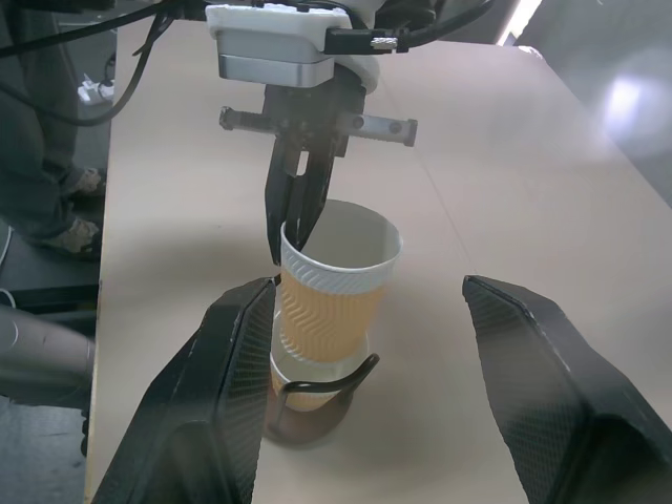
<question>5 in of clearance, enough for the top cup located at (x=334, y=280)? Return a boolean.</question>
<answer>True</answer>
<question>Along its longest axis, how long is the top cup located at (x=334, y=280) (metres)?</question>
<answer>0.101 m</answer>
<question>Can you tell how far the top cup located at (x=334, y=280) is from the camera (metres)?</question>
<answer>0.214 m</answer>
